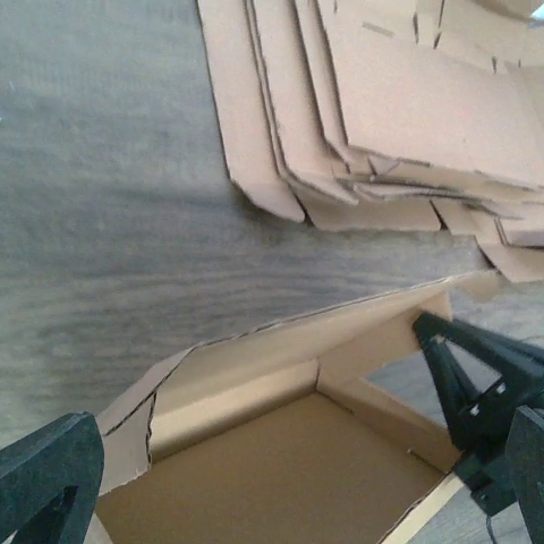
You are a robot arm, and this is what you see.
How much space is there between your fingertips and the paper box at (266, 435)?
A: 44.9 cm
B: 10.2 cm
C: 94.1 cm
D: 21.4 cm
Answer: D
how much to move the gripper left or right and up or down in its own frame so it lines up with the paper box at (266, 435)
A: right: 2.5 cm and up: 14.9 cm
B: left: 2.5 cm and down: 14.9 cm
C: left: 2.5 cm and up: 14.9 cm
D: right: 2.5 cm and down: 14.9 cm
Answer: B
